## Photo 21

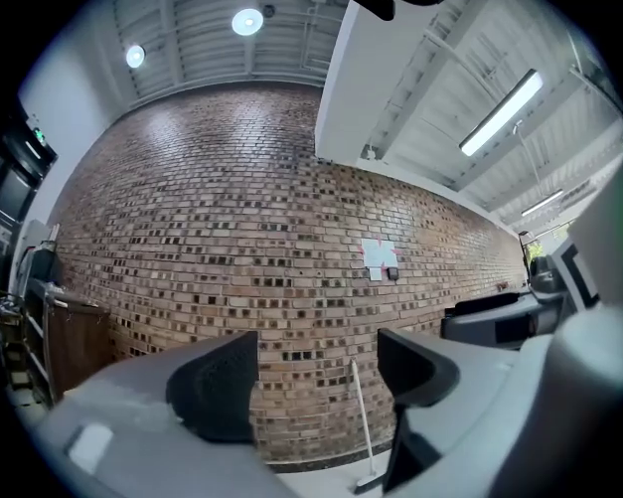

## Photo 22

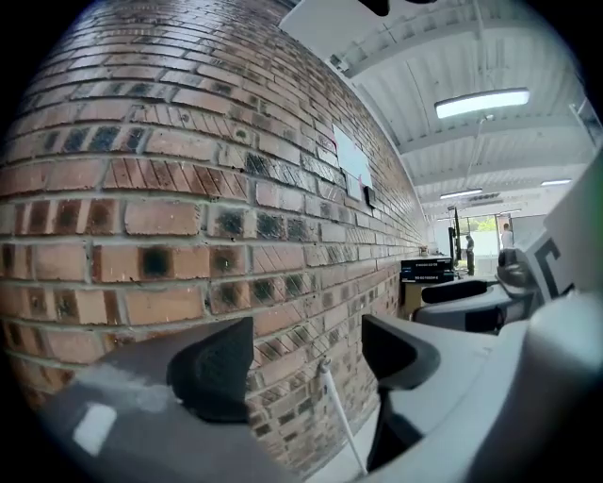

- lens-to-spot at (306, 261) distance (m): 0.32
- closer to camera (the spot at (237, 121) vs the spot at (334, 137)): spot at (237, 121)
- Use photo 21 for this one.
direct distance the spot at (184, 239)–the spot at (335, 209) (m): 1.11
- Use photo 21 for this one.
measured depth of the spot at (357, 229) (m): 1.09
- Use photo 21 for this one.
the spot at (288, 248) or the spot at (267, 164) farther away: spot at (267, 164)
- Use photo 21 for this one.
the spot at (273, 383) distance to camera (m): 0.65
